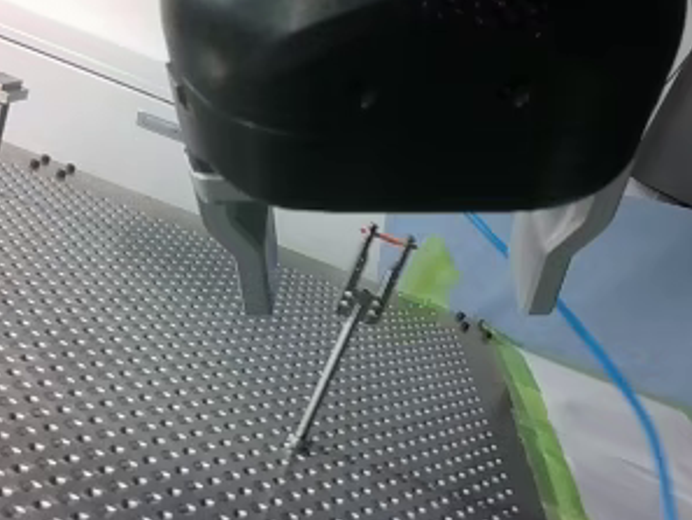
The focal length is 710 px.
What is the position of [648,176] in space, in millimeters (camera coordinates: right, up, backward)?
(602, 167, -1421)

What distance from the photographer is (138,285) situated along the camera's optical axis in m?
0.619

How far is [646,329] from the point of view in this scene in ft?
3.568

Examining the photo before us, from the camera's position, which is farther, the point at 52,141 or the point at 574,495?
the point at 52,141

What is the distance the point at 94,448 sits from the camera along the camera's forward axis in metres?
0.408

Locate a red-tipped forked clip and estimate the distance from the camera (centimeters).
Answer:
(366,299), 45.6 centimeters

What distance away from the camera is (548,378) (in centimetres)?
80.7

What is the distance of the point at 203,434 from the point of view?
460 mm

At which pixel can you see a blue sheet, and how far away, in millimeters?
(655, 287), 1160 millimeters

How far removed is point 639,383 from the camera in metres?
1.006

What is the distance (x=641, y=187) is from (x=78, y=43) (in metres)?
1.147

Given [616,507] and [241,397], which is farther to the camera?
[616,507]

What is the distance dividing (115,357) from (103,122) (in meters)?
0.867

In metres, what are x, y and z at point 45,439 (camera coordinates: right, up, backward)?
(-0.170, -0.102, -0.399)

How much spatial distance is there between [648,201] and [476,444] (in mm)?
904

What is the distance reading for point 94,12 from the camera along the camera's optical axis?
4.694 ft

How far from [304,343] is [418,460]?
0.160m

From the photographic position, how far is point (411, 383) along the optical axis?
0.652 metres

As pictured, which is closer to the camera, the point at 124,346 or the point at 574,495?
the point at 124,346
